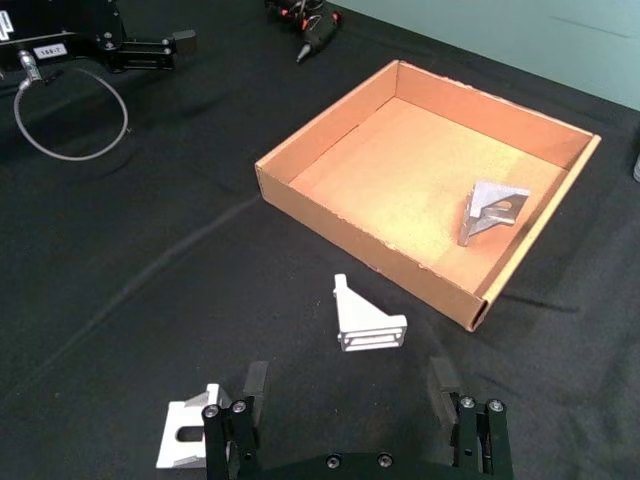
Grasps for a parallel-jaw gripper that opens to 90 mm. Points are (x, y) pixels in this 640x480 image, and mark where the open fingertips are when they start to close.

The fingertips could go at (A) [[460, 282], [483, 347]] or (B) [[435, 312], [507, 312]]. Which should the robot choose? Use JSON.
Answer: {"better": "A", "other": "slips"}

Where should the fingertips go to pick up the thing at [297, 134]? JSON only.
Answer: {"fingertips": [[514, 222], [555, 241]]}

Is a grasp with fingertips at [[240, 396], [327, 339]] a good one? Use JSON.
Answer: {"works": false, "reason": "finger_hits_object"}

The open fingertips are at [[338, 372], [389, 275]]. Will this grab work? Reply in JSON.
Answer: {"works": false, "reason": "blocked"}

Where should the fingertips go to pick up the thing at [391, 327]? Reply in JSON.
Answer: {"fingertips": [[308, 294], [420, 365]]}

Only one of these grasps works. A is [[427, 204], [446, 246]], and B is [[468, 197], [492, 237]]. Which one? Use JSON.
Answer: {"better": "B", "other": "slips"}

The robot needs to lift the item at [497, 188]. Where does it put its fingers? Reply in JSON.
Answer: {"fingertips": [[459, 197], [496, 236]]}

